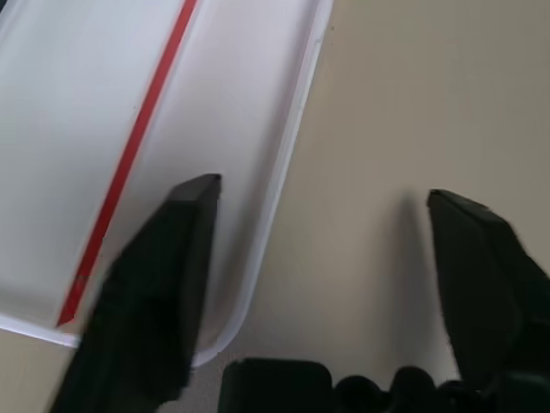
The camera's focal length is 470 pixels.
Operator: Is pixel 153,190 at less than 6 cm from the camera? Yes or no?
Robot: no
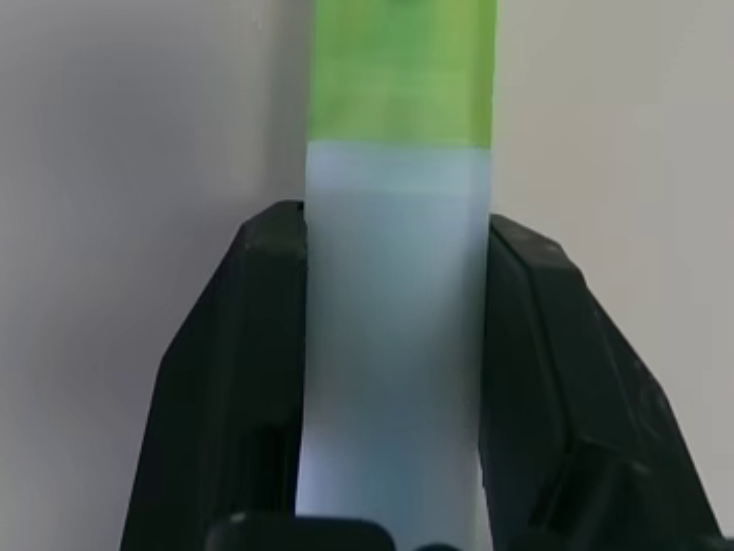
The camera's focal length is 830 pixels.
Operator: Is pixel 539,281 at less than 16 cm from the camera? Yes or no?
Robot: yes
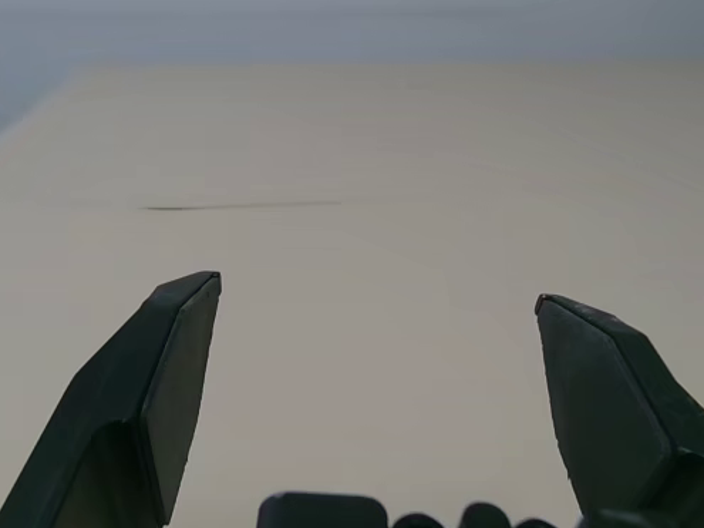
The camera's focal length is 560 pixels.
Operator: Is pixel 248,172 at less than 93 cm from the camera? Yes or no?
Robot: yes
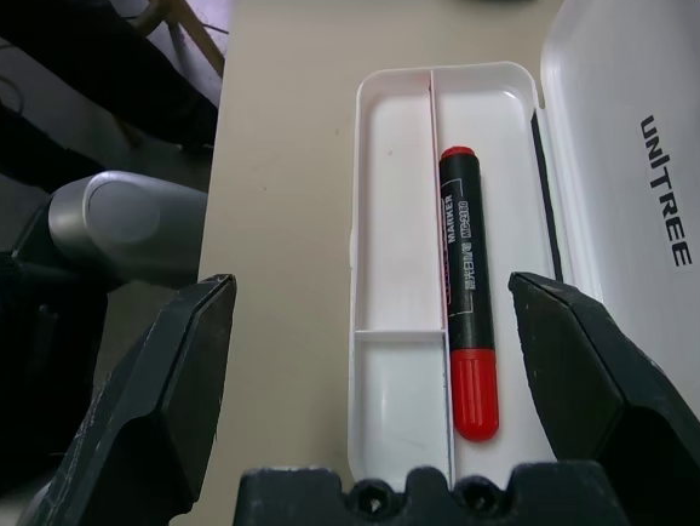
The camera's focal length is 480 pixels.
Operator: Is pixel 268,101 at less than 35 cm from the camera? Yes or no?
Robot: yes
